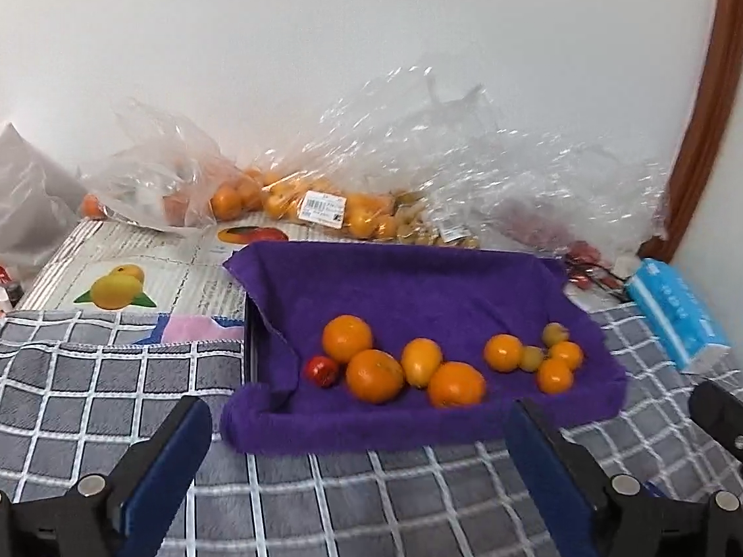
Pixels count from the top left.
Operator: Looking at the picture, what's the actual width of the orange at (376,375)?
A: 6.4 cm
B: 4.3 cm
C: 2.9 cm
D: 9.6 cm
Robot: B
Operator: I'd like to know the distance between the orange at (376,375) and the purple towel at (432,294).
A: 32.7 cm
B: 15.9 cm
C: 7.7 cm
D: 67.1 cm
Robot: B
